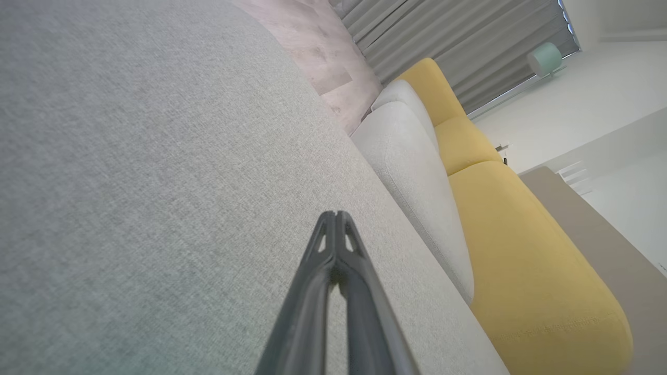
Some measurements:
Q1. Range to the spot at [226, 116]? Use a full sentence.
A1. The z-distance from the camera to the spot at [226, 116] is 7.6 inches.

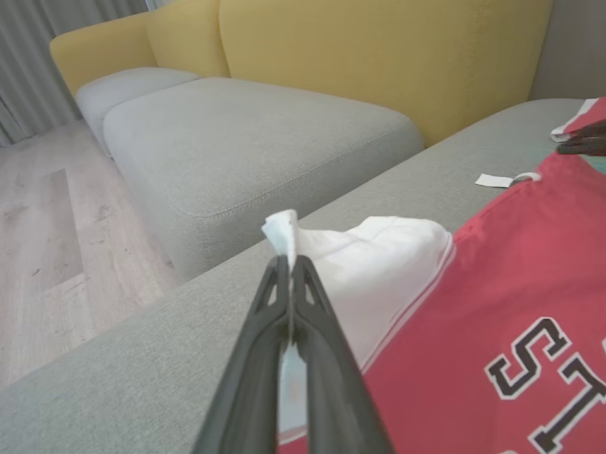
Q2. Range to the spot at [178, 420]? Use a full sentence.
A2. The z-distance from the camera to the spot at [178, 420] is 7.5 inches.

